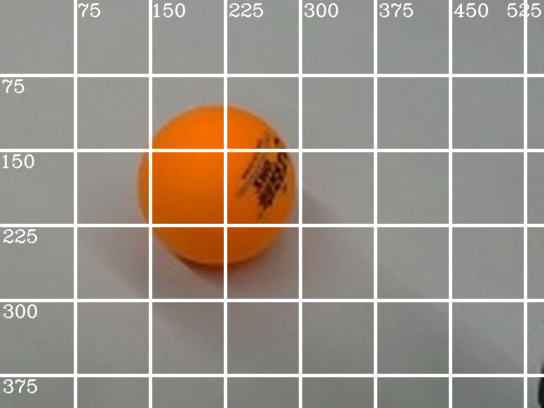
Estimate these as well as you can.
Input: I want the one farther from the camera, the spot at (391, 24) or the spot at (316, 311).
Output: spot at (391, 24)
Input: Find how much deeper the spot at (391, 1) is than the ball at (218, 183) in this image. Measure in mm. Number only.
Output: 112
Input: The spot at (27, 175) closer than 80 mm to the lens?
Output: no
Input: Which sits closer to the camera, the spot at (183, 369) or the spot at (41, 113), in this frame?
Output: spot at (183, 369)
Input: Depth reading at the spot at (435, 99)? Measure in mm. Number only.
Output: 216
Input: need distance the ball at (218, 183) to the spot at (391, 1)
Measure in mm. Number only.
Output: 145
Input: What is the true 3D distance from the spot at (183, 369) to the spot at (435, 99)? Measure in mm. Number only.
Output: 124
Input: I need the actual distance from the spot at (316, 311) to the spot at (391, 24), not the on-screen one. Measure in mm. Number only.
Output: 128
